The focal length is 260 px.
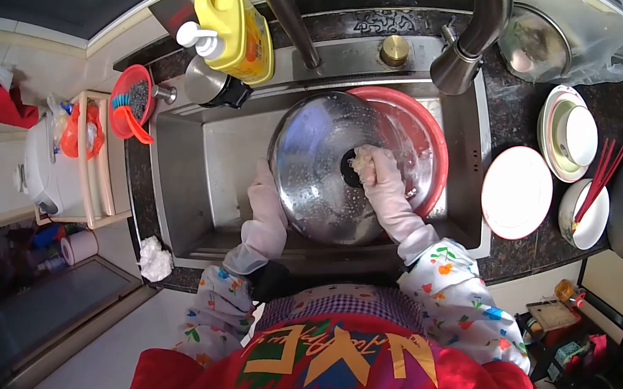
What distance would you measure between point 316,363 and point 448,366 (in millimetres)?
123

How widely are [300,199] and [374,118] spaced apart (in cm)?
22.8

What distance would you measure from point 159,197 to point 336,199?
0.428 m

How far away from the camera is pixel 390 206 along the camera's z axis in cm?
40.5

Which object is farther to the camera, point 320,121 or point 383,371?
point 320,121

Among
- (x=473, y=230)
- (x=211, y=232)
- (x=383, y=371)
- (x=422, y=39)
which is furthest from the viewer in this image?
(x=211, y=232)

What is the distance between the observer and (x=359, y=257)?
1.632 ft

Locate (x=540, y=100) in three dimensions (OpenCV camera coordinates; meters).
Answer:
(0.475, -0.198, 0.359)

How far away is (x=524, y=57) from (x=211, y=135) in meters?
0.793

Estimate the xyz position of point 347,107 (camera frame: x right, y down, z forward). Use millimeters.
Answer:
(67, -169, 479)

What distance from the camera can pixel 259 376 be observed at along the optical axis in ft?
0.581

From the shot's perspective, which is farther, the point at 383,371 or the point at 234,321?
the point at 234,321

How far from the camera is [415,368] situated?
0.177 meters

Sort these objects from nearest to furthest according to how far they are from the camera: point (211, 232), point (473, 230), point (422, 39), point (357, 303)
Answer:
point (357, 303) < point (422, 39) < point (473, 230) < point (211, 232)

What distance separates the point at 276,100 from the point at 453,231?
554 millimetres

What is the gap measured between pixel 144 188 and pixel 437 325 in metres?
0.690

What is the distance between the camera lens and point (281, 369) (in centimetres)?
18.3

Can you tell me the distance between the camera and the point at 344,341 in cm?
21.7

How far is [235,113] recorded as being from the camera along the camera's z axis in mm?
683

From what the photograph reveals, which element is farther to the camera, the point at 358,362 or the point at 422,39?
the point at 422,39

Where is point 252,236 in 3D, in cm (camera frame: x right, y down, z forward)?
(-9.4, 6.6, 39.9)

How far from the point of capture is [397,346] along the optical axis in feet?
0.668

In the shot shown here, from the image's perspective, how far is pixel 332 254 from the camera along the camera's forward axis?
511 mm
